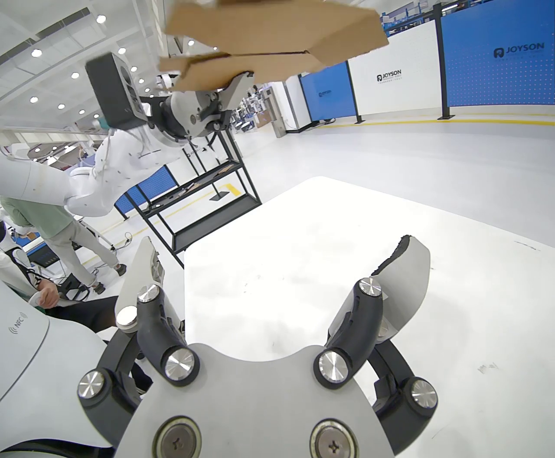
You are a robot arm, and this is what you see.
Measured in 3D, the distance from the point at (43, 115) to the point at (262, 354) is 703 cm.
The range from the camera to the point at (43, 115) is 454 cm.
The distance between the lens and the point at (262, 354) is 34 cm.
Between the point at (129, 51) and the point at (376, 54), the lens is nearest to the point at (376, 54).
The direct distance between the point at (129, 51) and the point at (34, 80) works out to 191 cm.
